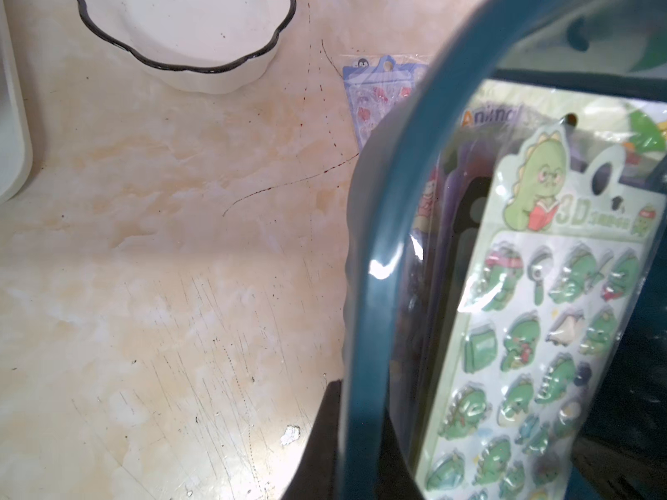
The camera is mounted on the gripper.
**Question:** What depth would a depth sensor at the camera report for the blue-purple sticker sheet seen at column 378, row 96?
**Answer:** around 248 mm

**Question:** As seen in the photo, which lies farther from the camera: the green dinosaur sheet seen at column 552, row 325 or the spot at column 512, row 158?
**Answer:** the green dinosaur sheet seen at column 552, row 325

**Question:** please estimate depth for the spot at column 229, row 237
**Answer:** around 209 mm

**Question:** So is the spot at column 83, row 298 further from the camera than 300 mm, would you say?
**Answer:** no

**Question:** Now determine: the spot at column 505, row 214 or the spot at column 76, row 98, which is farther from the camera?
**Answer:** the spot at column 76, row 98

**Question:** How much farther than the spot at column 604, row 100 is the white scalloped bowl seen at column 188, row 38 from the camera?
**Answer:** around 126 mm

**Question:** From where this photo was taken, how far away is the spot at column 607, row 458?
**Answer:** around 122 mm

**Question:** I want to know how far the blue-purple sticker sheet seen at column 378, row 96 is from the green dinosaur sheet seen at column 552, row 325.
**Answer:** around 220 mm

